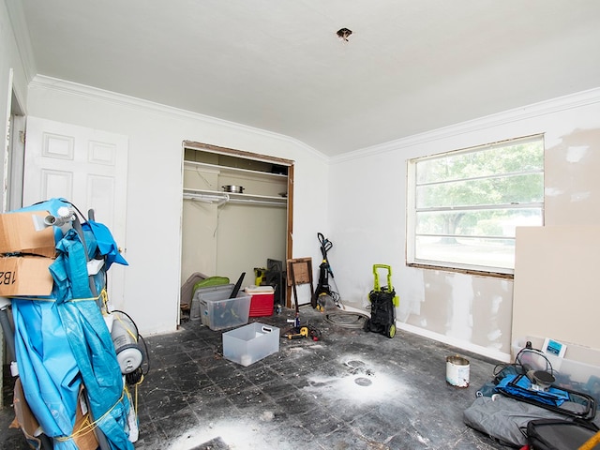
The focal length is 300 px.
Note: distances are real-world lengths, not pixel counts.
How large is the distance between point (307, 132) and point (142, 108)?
6.78 ft

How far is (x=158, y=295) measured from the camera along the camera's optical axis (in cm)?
342

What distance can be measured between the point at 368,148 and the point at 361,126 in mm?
594

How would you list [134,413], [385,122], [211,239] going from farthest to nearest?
[211,239] → [385,122] → [134,413]

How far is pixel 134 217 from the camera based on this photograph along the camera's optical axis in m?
3.26

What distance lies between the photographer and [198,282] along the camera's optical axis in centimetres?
427

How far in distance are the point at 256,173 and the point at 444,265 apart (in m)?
3.26

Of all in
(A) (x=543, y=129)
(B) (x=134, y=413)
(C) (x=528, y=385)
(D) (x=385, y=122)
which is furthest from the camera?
(D) (x=385, y=122)

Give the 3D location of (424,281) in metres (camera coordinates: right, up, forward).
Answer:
(1.51, -0.69, 3.62)

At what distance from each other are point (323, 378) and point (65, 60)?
346 centimetres

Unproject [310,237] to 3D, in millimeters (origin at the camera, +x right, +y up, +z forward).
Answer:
(176, -206, 4852)

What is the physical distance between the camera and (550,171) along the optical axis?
2.71 m

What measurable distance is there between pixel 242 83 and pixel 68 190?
1.91 metres

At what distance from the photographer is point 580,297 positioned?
8.04 ft

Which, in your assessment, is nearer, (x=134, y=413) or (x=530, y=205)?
(x=134, y=413)

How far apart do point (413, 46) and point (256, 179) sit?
3424mm

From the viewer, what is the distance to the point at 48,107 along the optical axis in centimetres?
283

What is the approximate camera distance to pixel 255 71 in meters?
2.68

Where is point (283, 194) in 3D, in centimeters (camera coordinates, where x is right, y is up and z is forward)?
(-30, 56, 546)

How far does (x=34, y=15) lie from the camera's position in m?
2.01

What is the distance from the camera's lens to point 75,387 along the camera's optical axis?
1.29 meters

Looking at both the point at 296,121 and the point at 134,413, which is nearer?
the point at 134,413

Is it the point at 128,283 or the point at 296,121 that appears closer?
the point at 128,283
